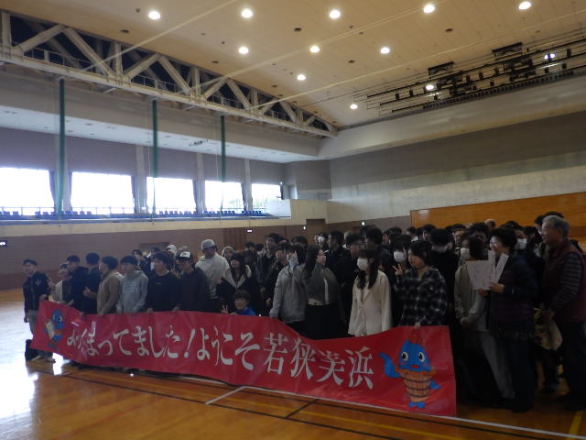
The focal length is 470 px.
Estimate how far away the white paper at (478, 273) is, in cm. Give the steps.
Edge pixels: (478, 260), (478, 290)
Actual size ≈ 25.9 cm
Apparent size = 290 - 260 = 30 px
Distance = focal length × actual size / apparent size = 470 × 25.9 / 30 = 405.8 cm
